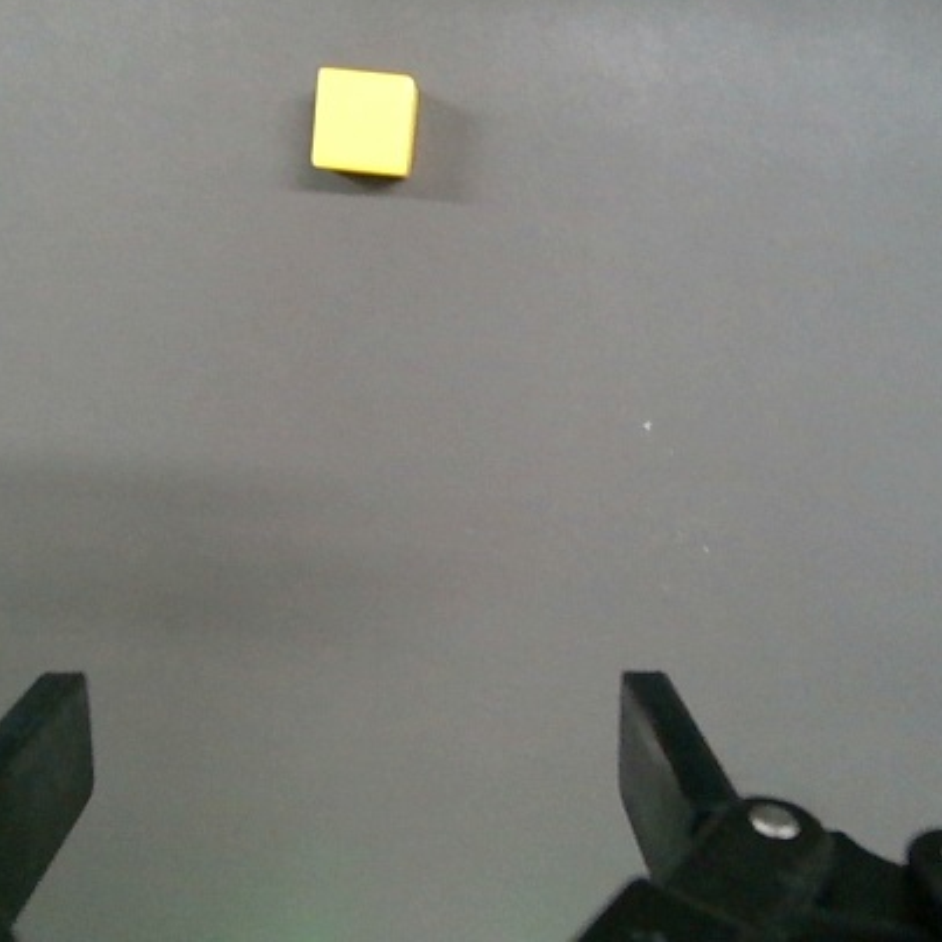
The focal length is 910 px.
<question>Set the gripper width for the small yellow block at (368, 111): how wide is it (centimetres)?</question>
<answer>5.1 cm</answer>
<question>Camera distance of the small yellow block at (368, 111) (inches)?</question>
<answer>18.4 in</answer>
